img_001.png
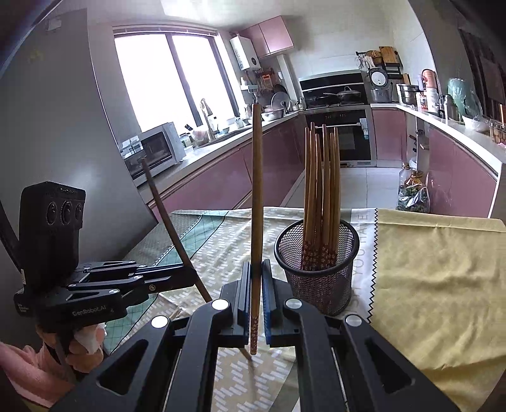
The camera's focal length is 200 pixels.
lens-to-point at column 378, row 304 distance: 19.4 cm
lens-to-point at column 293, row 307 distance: 7.7 cm
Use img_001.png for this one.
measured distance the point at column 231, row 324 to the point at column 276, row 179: 168.5 cm
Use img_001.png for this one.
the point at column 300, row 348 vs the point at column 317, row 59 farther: The point at column 317, row 59
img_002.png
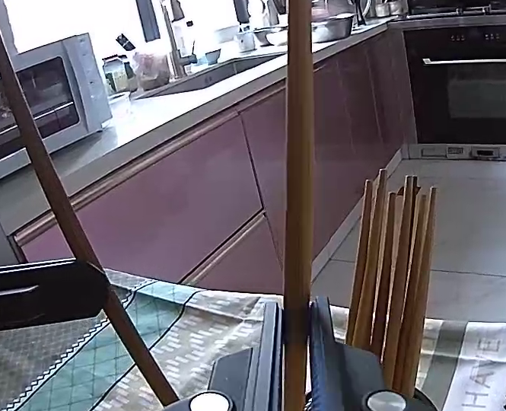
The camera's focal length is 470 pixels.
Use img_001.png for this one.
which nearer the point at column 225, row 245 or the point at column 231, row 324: The point at column 231, row 324
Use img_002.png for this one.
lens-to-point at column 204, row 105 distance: 117.3 cm
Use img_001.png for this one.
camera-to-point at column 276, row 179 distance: 169.6 cm
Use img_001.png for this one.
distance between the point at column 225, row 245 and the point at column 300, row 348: 34.7 cm
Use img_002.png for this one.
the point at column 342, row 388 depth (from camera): 8.6 cm
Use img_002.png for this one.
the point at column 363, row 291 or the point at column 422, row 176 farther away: The point at column 422, row 176
